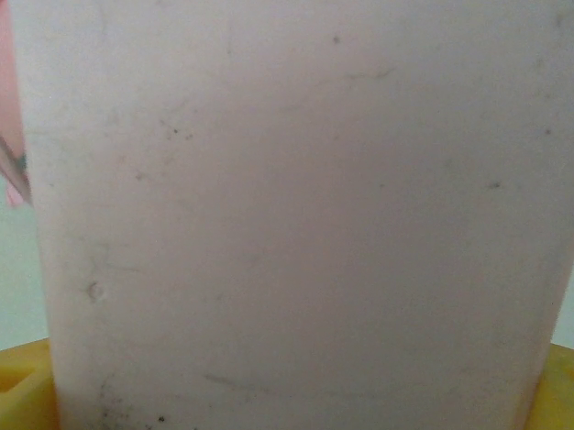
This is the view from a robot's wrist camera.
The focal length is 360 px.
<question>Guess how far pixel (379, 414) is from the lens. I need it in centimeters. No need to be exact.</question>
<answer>About 6 cm</answer>
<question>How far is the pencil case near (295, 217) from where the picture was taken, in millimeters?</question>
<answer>About 56 mm</answer>
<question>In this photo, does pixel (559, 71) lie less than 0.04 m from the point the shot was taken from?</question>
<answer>No</answer>
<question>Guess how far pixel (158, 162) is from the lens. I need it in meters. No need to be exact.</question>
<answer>About 0.05 m</answer>
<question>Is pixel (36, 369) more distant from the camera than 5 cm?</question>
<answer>Yes</answer>
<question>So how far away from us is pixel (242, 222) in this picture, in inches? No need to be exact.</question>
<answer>About 2 in</answer>
